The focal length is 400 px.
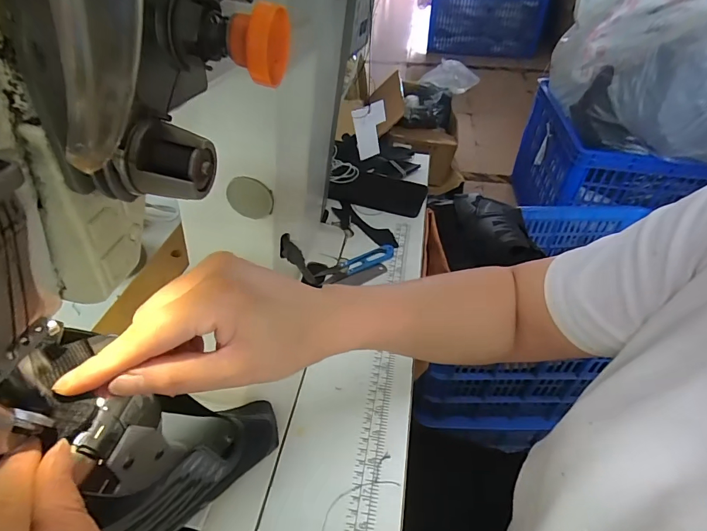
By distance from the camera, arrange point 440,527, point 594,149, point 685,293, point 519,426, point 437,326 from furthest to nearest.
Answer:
point 594,149, point 519,426, point 440,527, point 437,326, point 685,293

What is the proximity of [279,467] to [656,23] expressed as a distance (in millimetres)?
1802

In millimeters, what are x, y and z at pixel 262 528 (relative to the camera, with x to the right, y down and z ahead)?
(-72, 209, 315)

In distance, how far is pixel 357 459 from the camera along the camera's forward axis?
35.4 centimetres

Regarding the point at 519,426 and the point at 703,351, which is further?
the point at 519,426

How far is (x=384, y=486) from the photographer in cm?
33.8

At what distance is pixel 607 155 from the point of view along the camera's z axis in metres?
1.317

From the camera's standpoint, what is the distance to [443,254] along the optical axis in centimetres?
60.9

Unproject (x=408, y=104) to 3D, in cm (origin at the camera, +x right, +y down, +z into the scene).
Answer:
(22.5, -66.3, 163.3)

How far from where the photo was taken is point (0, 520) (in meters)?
0.134

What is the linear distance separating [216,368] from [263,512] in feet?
0.626

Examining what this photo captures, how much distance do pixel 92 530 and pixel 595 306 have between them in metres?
0.317

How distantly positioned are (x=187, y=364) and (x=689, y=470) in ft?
0.862

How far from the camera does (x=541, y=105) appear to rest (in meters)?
1.721

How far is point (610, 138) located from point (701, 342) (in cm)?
135.2

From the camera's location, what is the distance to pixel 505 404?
2.718 feet

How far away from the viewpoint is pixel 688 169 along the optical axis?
1.248 meters

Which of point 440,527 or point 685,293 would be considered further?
point 440,527

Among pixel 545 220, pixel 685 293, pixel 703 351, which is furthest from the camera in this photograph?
pixel 545 220

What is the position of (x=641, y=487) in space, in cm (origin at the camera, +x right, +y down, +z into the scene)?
(15.8, 12.1, 21.7)

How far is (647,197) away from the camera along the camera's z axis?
1.365 meters

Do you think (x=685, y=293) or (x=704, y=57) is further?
(x=704, y=57)

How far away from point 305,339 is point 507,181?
2.180m
